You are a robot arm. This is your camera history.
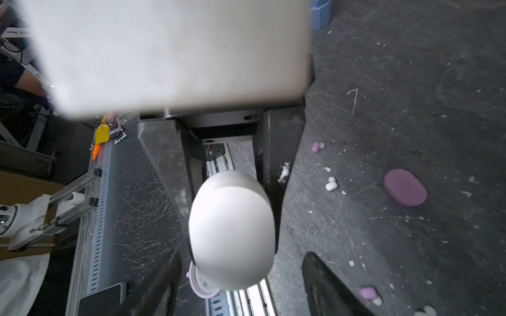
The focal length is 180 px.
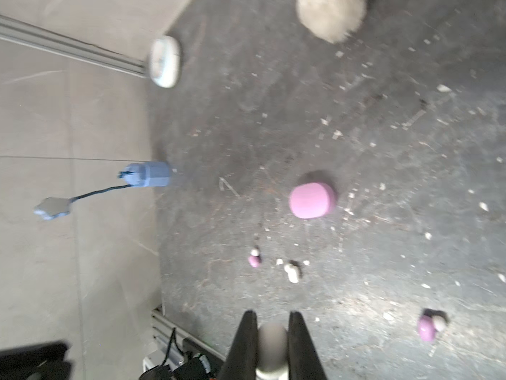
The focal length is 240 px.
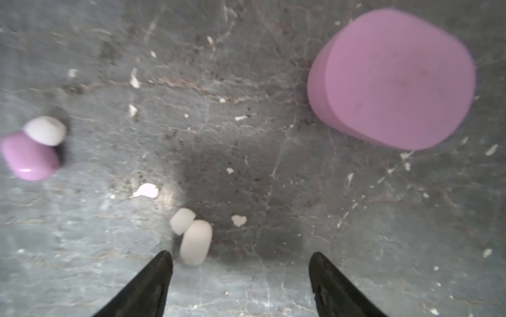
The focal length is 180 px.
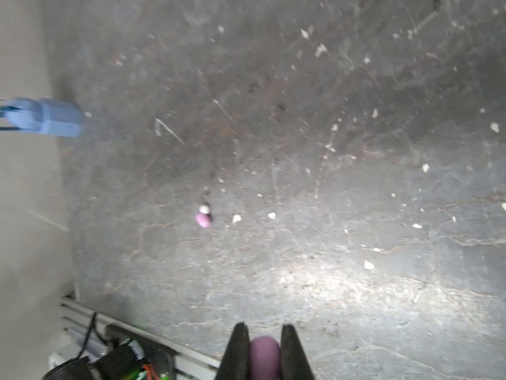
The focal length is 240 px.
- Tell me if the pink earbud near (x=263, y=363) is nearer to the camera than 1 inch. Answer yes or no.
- No.
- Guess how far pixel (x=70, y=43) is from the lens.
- 19.7 inches.
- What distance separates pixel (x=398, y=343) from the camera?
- 8.6 inches.
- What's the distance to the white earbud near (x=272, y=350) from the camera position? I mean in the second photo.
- 3.4 inches.
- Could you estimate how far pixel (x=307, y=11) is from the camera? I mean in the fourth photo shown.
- 9.6 inches.
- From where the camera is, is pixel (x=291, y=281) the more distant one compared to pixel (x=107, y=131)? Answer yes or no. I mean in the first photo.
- No.
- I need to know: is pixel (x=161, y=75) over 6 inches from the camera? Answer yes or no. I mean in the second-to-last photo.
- No.
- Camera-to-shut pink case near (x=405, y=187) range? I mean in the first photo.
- 11.4 inches.
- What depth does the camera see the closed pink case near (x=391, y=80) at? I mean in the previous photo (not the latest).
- 2.5 inches.
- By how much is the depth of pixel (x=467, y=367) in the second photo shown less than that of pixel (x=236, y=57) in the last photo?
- 3.5 inches.
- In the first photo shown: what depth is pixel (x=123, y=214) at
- 21.4 inches.
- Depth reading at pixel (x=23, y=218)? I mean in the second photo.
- 24.6 inches.
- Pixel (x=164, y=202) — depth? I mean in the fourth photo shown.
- 15.2 inches.
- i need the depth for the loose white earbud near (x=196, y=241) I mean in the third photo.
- 3.6 inches.
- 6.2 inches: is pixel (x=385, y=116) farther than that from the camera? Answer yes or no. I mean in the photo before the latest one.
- No.
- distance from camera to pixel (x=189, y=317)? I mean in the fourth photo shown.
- 14.8 inches.
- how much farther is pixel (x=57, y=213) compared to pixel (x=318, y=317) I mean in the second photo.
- 6.1 inches.
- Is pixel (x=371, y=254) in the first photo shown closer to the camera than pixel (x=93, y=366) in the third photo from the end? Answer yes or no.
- Yes.
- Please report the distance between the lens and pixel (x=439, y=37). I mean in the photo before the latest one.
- 2.5 inches.
